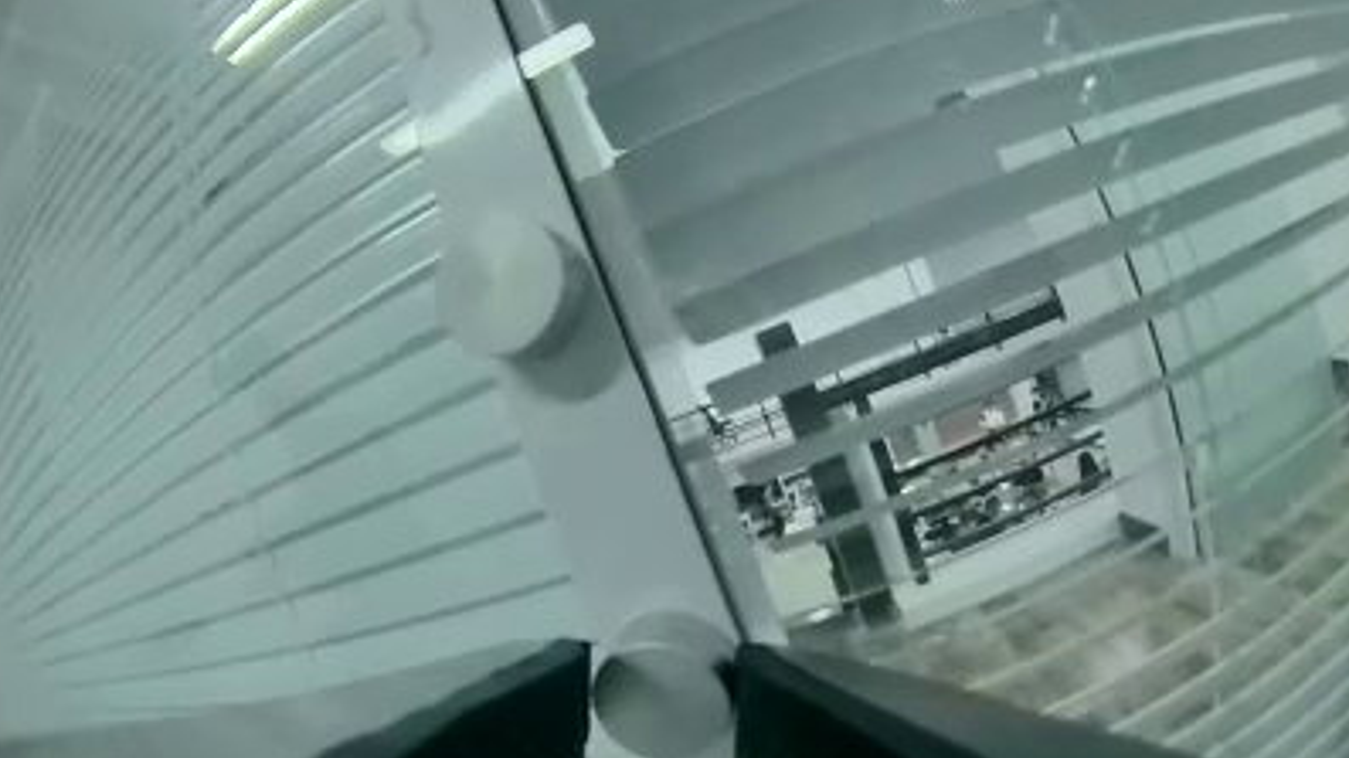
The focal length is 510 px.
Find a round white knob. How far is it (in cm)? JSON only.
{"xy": [511, 283], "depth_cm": 9.9}
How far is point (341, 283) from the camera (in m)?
0.17
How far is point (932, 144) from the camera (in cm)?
12.3
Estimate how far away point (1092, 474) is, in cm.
11.7
